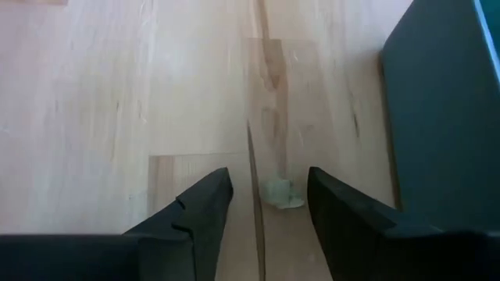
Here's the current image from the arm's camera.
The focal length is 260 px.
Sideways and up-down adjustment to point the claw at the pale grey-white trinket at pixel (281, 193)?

3 millimeters right, then 2 millimeters down

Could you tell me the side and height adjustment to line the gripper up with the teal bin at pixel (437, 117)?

58 millimeters right, then 31 millimeters up

